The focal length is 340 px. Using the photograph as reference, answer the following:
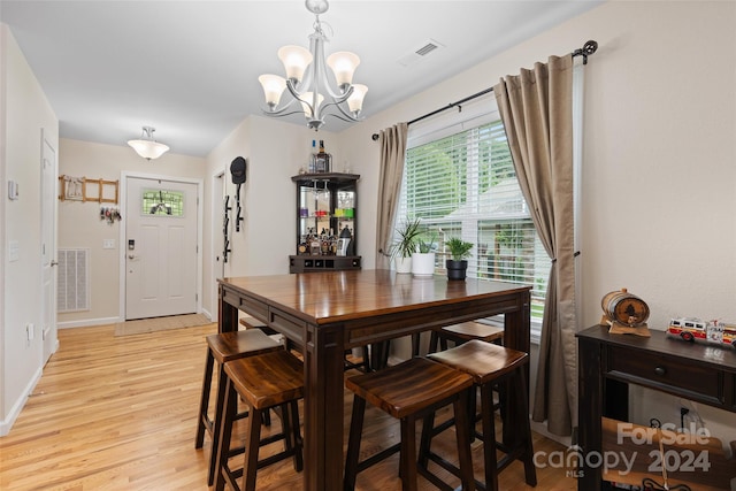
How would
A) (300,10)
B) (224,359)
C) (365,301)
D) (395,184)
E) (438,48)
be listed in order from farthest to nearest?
1. (395,184)
2. (438,48)
3. (300,10)
4. (224,359)
5. (365,301)

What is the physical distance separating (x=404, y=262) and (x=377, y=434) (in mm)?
1106

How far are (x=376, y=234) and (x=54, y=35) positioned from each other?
2.72 meters

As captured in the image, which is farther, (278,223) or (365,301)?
(278,223)

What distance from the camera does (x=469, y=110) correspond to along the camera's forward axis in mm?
2592

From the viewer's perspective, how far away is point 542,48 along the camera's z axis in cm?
214

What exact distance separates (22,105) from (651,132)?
393 centimetres

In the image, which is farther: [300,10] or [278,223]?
[278,223]

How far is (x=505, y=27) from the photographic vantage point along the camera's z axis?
210 centimetres

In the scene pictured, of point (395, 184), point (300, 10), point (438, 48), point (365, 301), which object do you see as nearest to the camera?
point (365, 301)

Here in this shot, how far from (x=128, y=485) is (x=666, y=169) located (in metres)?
3.01

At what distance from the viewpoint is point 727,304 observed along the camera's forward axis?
1485 millimetres

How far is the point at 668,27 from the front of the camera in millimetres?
1634

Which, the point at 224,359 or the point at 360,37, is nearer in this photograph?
the point at 224,359

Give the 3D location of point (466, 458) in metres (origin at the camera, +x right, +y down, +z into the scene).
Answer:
(0.38, 0.82, 1.32)

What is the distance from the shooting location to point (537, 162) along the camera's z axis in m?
2.03

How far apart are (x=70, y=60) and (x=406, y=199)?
9.25 feet

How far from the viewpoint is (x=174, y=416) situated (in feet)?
7.48

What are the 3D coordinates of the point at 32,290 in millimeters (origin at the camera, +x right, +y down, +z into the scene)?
(-2624, 351, 2666)

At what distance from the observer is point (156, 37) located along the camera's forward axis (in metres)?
2.21

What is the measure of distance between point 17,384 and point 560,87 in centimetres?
396

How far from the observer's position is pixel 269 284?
181 centimetres

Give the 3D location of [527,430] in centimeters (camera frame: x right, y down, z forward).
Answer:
(77, 90, 166)
